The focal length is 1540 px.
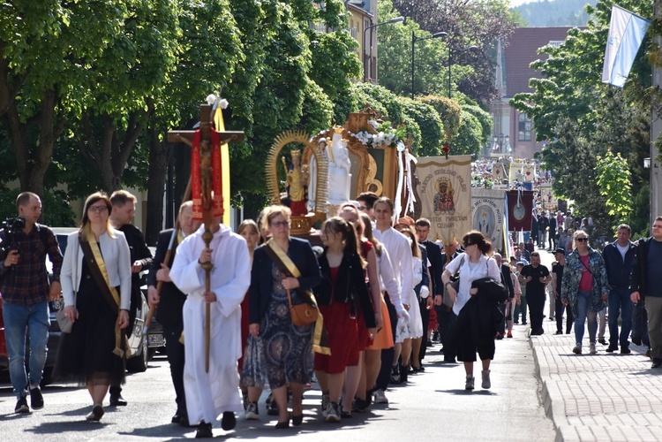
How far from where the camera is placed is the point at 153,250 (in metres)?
22.8

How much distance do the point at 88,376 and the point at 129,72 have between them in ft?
53.5

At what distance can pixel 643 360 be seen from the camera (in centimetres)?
1959

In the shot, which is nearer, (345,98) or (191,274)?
(191,274)

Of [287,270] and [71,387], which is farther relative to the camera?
[71,387]

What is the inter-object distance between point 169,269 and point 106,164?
22.3 m

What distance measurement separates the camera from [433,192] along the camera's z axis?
3241 centimetres

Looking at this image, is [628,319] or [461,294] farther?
[628,319]

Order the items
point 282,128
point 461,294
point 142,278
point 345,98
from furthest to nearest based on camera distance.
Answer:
point 345,98, point 282,128, point 142,278, point 461,294

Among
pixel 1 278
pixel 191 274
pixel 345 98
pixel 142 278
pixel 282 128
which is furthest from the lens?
pixel 345 98

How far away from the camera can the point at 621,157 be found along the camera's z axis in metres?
48.2

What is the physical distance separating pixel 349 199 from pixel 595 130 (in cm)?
4183

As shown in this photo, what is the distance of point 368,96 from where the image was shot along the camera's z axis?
68.4 m

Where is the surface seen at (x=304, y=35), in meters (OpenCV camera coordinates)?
(-0.78, -5.33, 44.50)

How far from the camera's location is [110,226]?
1216 cm

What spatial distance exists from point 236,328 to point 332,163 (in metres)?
8.22

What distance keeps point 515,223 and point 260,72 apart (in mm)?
15585

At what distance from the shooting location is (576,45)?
2376 inches

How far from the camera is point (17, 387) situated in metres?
12.7

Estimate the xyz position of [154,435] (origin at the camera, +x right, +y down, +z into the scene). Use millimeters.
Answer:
(-1252, 1515, 10922)

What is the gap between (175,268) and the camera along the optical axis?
35.6 feet

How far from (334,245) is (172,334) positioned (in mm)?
1442

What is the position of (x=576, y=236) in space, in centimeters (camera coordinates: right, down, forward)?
(345, 22, 2166)
